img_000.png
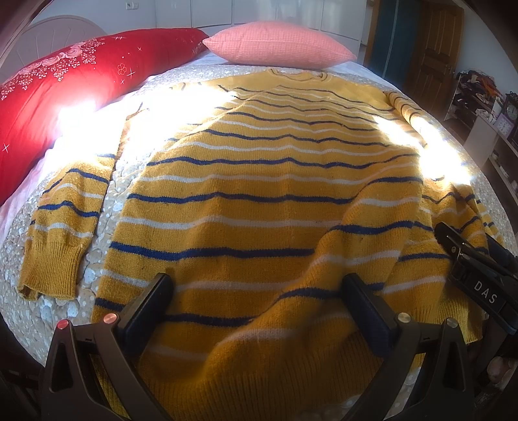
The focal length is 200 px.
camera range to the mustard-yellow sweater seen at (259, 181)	147 millimeters.
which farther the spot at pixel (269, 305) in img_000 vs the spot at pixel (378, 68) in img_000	The spot at pixel (378, 68) in img_000.
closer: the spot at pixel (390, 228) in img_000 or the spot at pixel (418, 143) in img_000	The spot at pixel (390, 228) in img_000.
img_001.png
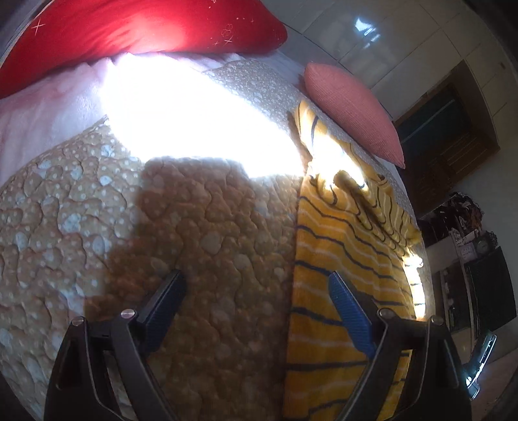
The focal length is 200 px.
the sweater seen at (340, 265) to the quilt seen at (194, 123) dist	212 millimeters.
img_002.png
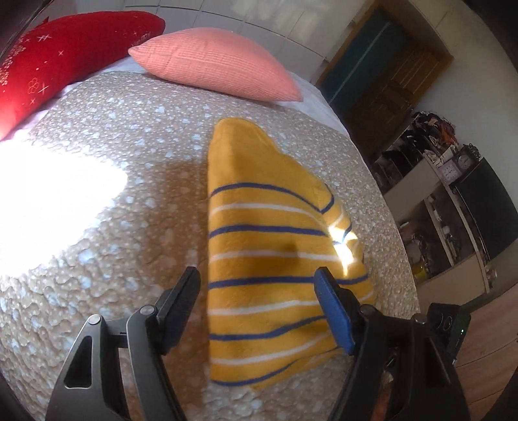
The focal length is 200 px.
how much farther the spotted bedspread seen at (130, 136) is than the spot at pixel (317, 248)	58 millimeters.
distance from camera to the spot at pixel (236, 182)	198 millimeters.
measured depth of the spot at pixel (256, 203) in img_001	181 millimeters.
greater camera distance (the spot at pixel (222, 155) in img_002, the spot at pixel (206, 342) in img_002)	The spot at pixel (222, 155) in img_002.
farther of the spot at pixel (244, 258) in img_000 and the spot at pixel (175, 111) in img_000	The spot at pixel (175, 111) in img_000.
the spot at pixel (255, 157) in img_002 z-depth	237 millimeters.
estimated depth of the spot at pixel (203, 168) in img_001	165 millimeters.
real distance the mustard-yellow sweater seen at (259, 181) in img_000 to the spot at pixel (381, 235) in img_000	96 millimeters.
